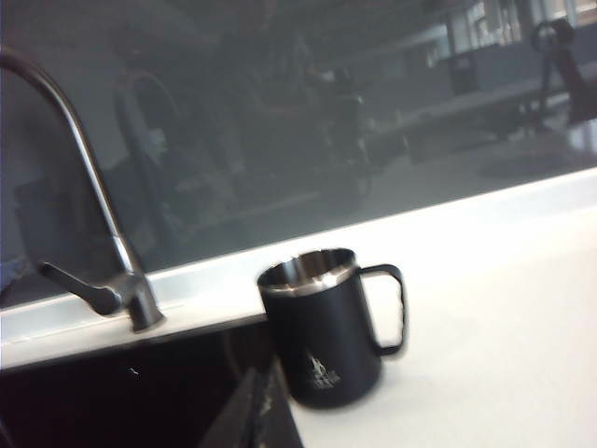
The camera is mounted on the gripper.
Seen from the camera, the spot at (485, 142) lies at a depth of 0.59 m.
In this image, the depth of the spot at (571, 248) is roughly 0.49 m.
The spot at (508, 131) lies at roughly 0.58 m from the camera.
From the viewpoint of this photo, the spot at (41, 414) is 0.52 m away.
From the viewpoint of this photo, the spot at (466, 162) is 0.60 m away.
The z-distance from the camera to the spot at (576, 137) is 0.57 m.
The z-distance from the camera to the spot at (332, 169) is 0.62 m.
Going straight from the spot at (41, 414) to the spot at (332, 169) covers 0.49 m.
